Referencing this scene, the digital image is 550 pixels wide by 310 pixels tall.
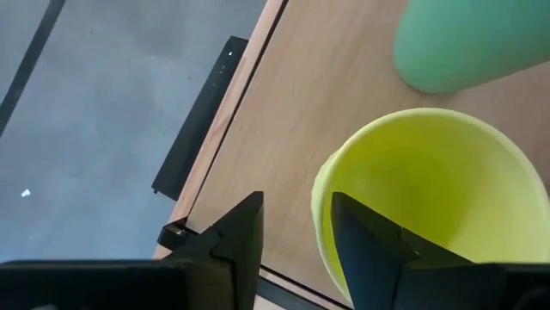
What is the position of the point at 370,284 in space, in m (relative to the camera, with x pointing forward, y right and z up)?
(0.073, 0.025, -0.033)

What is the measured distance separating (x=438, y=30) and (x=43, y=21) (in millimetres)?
1816

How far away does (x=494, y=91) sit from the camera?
0.624ft

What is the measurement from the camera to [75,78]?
1.311 meters

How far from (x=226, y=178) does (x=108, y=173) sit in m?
1.296

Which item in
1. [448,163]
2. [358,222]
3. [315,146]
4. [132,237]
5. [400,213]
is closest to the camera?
[358,222]

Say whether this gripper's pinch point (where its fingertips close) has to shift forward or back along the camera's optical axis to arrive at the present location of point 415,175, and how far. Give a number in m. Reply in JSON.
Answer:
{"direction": "forward", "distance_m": 0.039}

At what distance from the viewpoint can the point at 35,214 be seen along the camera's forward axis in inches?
50.51

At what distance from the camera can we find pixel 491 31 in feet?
0.351

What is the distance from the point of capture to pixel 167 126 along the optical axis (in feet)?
4.140

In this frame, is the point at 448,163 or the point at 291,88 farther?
the point at 291,88

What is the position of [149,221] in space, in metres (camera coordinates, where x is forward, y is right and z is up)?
(1.238, -0.571, -0.287)

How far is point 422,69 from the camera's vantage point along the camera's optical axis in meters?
0.164

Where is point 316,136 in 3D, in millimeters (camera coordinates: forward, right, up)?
(193, 27, 14)

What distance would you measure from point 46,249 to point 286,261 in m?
1.555

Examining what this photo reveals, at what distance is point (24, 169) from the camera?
1.301 m

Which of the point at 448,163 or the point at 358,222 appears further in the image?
the point at 448,163

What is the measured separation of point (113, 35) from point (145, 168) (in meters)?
0.655

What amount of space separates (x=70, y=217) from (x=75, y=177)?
0.183 m

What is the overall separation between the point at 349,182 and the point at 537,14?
10.2 centimetres

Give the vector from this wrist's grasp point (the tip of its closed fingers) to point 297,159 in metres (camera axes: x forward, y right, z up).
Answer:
(0.084, 0.004, 0.017)

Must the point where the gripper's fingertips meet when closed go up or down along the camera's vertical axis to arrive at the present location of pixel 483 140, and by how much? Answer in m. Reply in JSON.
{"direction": "up", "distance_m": 0.026}

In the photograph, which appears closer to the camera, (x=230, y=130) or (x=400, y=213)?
(x=400, y=213)

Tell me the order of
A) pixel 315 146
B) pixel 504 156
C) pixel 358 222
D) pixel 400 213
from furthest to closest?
pixel 315 146 → pixel 400 213 → pixel 504 156 → pixel 358 222

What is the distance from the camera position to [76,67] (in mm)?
1314

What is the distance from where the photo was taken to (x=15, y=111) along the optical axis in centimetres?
132.3

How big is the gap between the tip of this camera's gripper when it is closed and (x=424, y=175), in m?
0.076
